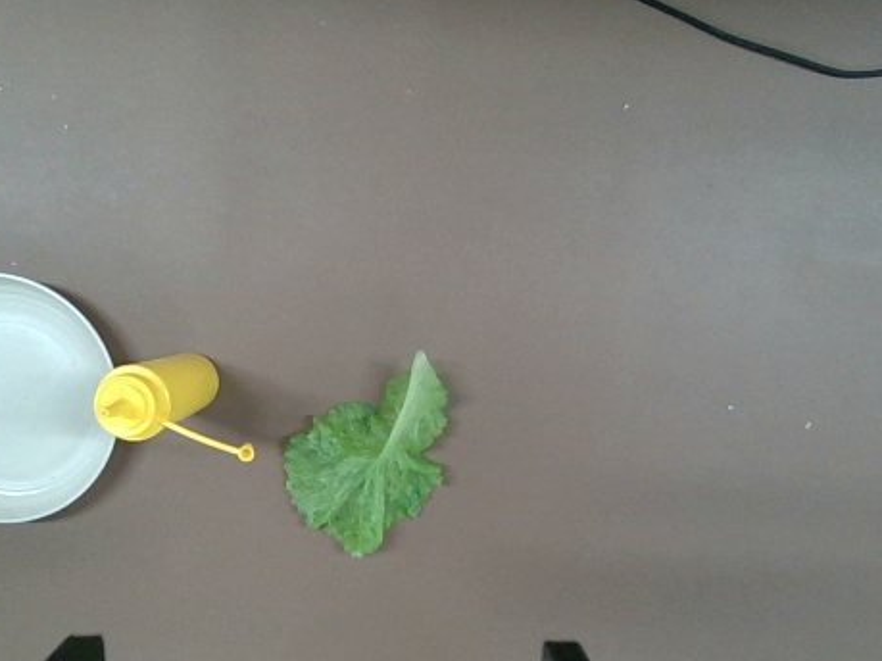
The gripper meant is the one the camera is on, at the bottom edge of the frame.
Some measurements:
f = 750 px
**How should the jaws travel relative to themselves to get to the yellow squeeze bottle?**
left 12.2 centimeters / up 2.0 centimeters / forward 29.6 centimeters

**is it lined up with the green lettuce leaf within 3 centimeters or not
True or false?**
false

